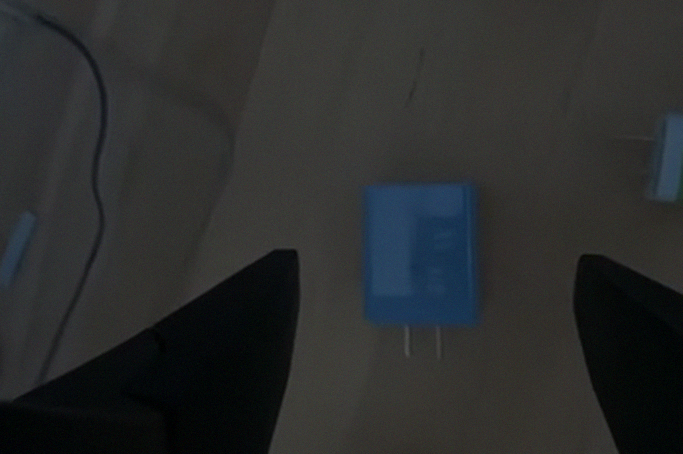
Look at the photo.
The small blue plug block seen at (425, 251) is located 13.9 cm from the end effector's fingertips.
